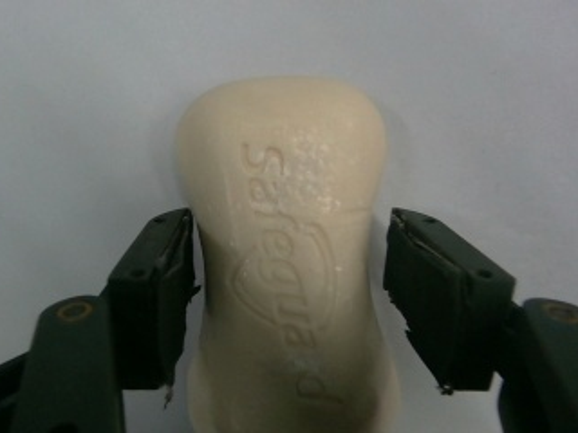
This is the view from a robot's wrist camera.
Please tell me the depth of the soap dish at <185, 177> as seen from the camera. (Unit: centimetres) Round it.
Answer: not in frame
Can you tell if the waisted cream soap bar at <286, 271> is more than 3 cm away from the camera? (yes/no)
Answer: yes
